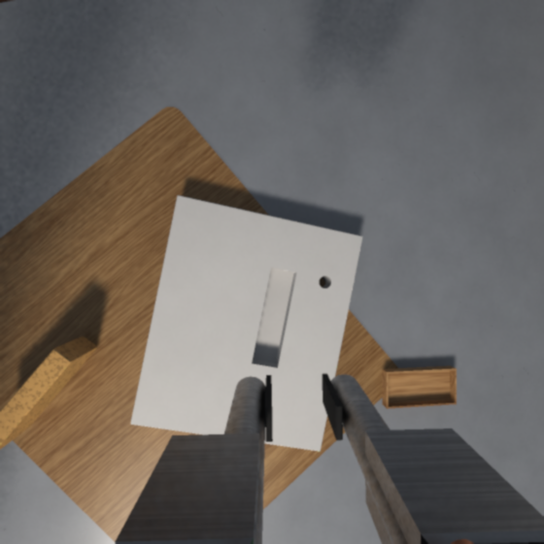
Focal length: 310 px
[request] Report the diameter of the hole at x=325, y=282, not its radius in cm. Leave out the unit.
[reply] 1.2
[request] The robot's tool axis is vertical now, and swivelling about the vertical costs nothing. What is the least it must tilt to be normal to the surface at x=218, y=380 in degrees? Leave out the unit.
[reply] 0
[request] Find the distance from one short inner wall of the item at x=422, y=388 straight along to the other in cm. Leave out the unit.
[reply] 7.3
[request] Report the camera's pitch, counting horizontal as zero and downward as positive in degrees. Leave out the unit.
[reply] 84
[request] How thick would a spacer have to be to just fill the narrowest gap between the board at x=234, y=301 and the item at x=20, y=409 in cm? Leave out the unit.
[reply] 4.8
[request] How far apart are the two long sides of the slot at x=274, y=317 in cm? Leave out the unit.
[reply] 2.5
